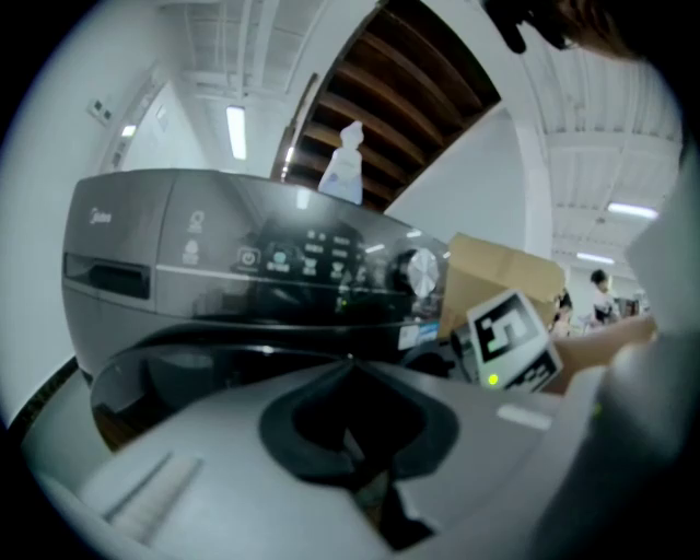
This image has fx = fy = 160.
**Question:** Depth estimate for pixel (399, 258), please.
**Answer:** 20 cm

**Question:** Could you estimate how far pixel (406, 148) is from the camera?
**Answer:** 124 cm

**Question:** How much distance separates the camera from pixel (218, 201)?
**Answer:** 11 cm

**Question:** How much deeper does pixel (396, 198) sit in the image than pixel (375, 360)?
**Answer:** 160 cm

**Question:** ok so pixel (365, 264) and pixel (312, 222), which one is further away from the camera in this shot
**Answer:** pixel (365, 264)

